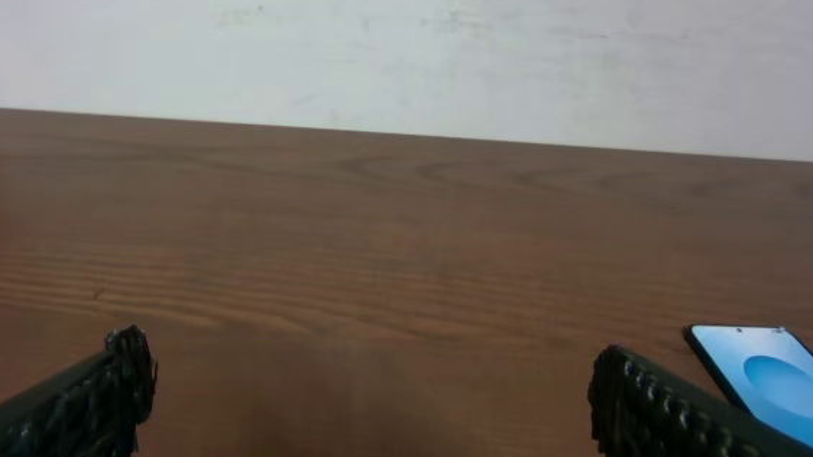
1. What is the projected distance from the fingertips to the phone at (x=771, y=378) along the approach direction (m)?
Around 0.150 metres forward.
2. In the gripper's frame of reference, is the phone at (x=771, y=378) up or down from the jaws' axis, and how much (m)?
You'd move 0.158 metres down.
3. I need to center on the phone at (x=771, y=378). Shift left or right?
Easy: right.
